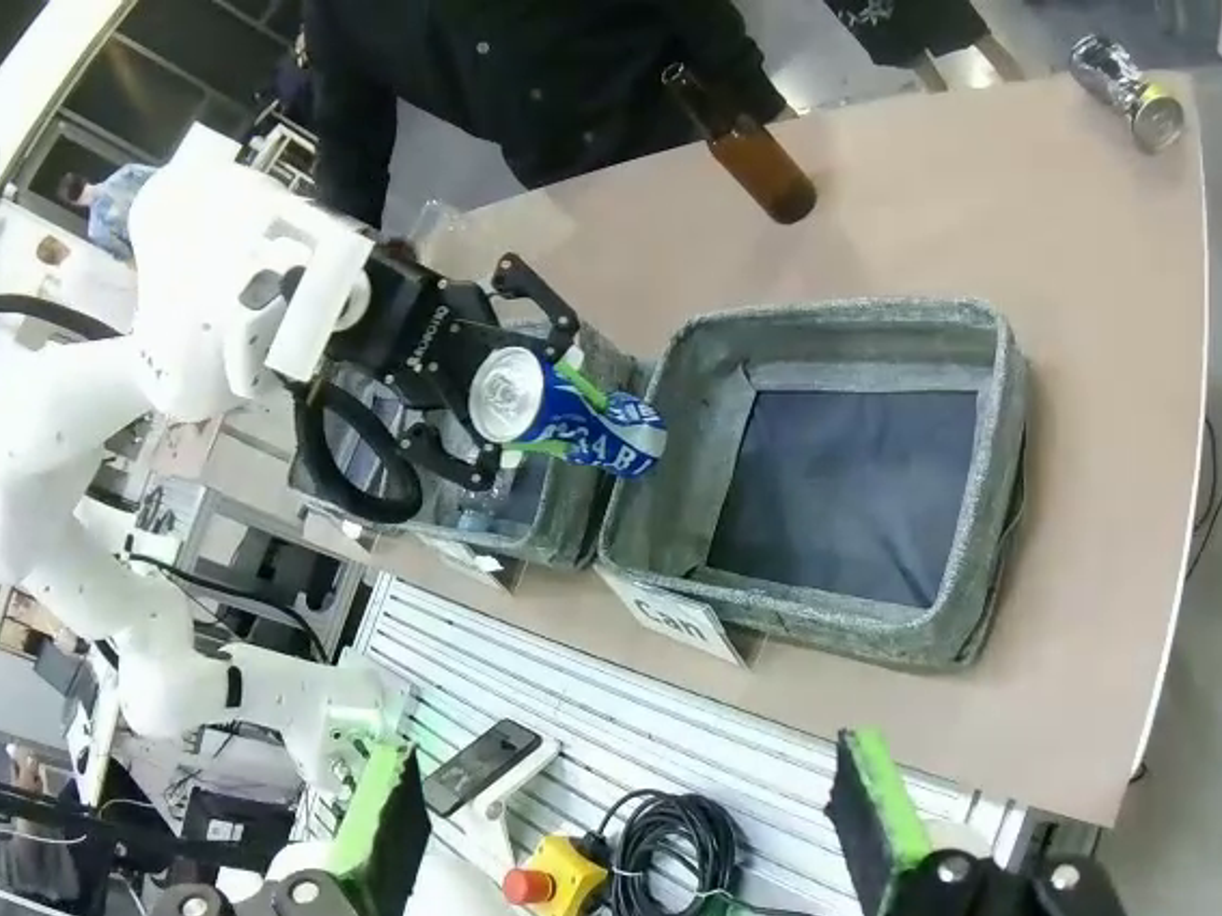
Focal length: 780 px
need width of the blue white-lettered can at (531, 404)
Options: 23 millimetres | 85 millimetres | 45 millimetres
45 millimetres
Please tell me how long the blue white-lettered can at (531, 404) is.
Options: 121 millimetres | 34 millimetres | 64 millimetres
121 millimetres
